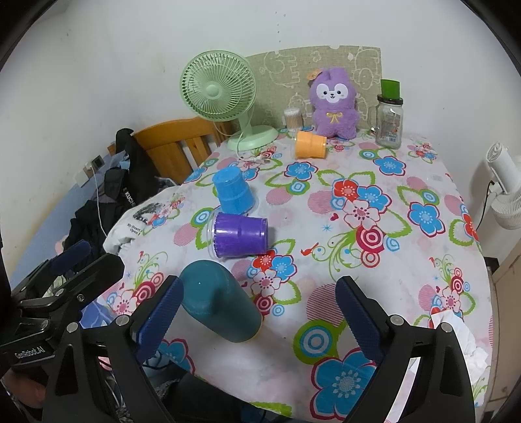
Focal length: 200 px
(1) Could you tell me whether the purple cup @ column 239, row 235 would fit into a gap 6 inches wide? Answer yes or no.
Solution: Yes
(2) So how far away from us is the orange cup @ column 310, row 144 in this picture (inches)?
Solution: Close to 17.0 inches.
(3) Is the green fan @ column 218, row 81 or is the purple cup @ column 239, row 235 the farther one from the camera?
Solution: Looks like the green fan.
(4) How distant is the purple cup @ column 239, row 235 from the orange cup @ column 310, row 144 (inches)?
Solution: It's about 11.6 inches.
